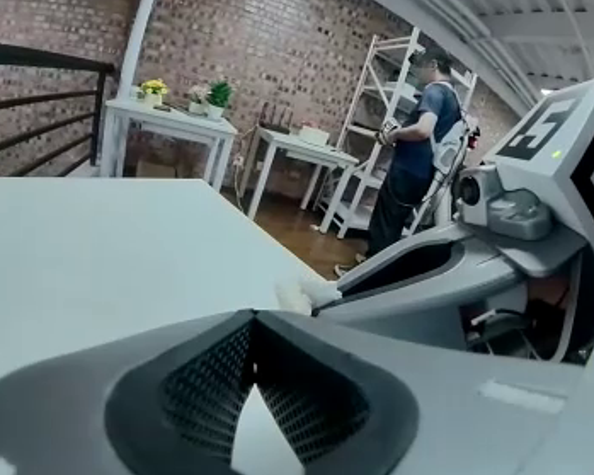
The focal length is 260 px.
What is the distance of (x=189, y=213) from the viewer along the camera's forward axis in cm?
39.9

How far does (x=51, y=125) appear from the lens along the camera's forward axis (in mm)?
919

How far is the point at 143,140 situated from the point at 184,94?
546mm

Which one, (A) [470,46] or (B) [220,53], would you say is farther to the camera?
(A) [470,46]

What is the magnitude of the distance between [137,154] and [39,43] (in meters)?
1.339

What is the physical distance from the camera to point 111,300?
0.209 metres

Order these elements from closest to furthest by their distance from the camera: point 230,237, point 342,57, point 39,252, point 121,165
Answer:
1. point 39,252
2. point 230,237
3. point 121,165
4. point 342,57

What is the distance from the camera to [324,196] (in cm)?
290.9

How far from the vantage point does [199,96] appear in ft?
4.839

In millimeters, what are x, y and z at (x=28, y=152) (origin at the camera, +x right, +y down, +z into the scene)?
(-2431, -678, 1509)

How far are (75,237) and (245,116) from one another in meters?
2.214

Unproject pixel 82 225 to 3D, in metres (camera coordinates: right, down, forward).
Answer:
(-0.272, -0.005, 0.264)

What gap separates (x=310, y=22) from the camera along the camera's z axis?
6.173 feet

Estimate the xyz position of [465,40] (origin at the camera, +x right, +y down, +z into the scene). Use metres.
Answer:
(2.342, -2.457, 2.536)

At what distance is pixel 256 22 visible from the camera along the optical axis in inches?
67.95

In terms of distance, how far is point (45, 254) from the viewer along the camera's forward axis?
202 millimetres

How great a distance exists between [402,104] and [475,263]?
2.532 m

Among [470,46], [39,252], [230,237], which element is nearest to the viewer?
[39,252]

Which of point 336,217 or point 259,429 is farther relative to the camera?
point 336,217

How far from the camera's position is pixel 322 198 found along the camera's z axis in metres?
2.913

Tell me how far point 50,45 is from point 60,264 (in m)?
2.523

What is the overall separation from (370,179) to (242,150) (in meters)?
1.243

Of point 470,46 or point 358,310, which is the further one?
point 470,46
